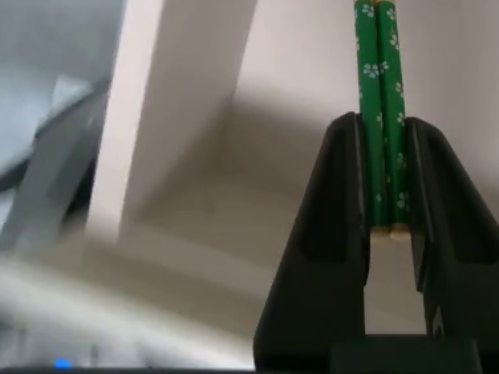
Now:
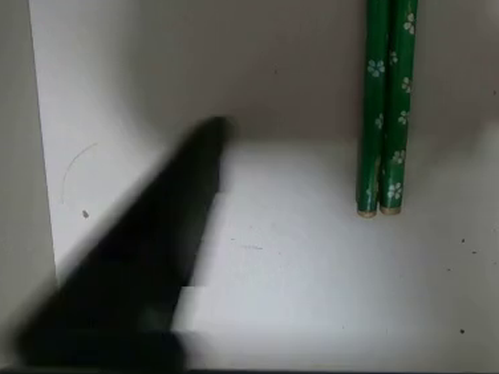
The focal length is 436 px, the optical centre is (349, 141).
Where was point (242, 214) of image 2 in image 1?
[319, 40]
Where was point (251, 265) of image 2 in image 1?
[317, 67]
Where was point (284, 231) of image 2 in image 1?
[335, 53]
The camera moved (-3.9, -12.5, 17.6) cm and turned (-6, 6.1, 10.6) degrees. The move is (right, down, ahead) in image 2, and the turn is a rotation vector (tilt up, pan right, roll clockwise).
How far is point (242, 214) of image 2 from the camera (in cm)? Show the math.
In image 1: (319, 40)
Lens distortion: small
With the camera's turn undone = (319, 40) rotated by (6, -6.1, -10.6) degrees = (247, 1)
Shift in y = 1 - 214 = -213 px
Pixels from centre = 1 - 141 = -140 px
Depth = (focal length * move down - pixels from centre * move ahead) / shift = (436 * (-12.5) - (-140) * 17.6) / (-213) = (-5450 - (-2464)) / (-213) = -2986 / (-213) = 14.0 cm
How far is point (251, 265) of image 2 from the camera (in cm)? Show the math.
In image 1: (317, 67)
Lens distortion: small
With the camera's turn undone = (317, 67) rotated by (6, -6.1, -10.6) degrees = (251, 30)
Shift in y = 30 - 265 = -235 px
Pixels from centre = 30 - 141 = -111 px
Depth = (focal length * move down - pixels from centre * move ahead) / shift = (436 * (-12.5) - (-111) * 17.6) / (-235) = (-5450 - (-1953.6)) / (-235) = -3496.4 / (-235) = 14.9 cm
